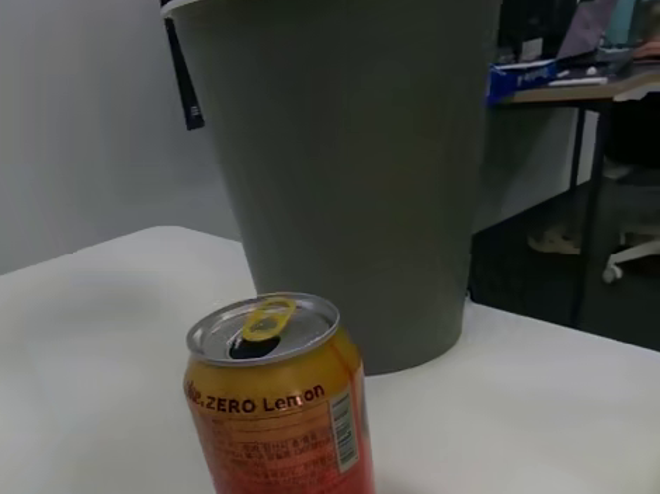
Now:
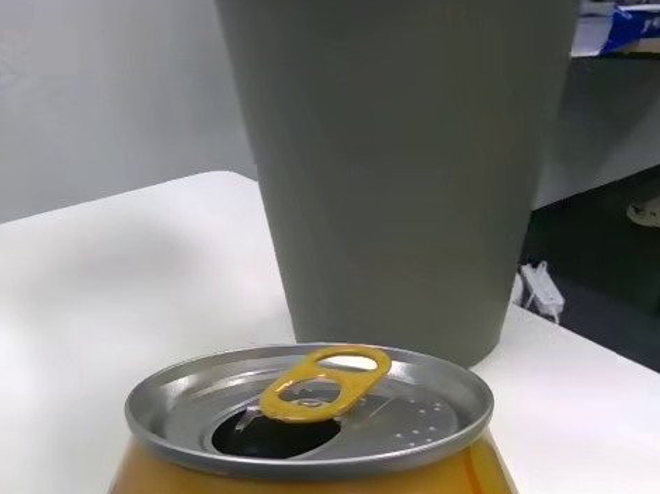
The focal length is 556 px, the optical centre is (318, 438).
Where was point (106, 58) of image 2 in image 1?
[31, 137]
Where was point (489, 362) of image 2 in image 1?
[457, 349]
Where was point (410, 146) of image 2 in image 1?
[375, 155]
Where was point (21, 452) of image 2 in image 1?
[29, 480]
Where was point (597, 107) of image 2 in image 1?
[490, 151]
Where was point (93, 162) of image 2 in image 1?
[25, 235]
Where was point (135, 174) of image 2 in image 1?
[69, 244]
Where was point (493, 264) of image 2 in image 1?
[452, 257]
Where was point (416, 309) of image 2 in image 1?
[390, 303]
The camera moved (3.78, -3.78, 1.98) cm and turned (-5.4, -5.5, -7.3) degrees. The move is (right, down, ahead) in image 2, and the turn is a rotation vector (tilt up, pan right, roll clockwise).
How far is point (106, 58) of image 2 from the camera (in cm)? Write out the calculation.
In image 1: (31, 137)
Lens distortion: too large to triangulate
Depth by eye ≈ 138.5 cm
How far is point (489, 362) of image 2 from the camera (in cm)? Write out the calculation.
In image 1: (457, 349)
Lens distortion: small
Without the rotation = (457, 349) rotated by (5.4, 5.5, 7.3) degrees = (533, 314)
Disparity in y = 314 − 362 = -48 px
Pixels from centre = 314 − 438 = -124 px
Depth = (focal length × move down − pixels from centre × move ahead) / disparity = (556 × (-3.78) − (-124) × 1.98) / (-48) = (-2101.68 − (-245.52)) / (-48) = -1856.16 / (-48) = 38.7 cm
